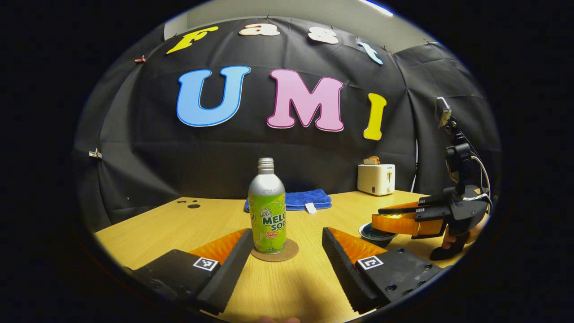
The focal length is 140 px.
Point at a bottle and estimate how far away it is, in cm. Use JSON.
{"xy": [266, 194], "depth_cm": 18.9}
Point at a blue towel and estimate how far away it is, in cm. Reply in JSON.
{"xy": [297, 198], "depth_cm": 50.8}
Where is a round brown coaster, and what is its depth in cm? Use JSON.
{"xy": [292, 247], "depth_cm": 22.8}
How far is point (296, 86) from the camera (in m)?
0.469
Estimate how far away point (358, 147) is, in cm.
59.9
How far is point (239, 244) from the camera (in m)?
0.104
